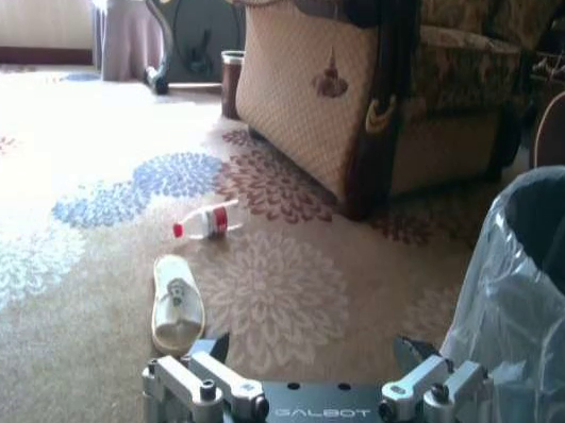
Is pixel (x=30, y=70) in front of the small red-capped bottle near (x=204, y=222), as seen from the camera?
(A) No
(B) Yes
(A)

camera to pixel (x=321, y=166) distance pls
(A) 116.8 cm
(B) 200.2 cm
(A)

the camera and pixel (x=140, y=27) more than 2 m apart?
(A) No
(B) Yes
(B)

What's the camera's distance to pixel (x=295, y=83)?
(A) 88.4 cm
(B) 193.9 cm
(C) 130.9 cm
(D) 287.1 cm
(C)

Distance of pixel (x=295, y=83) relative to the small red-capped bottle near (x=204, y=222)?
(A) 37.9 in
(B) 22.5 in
(B)

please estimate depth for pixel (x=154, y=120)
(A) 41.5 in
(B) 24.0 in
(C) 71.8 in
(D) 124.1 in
(C)

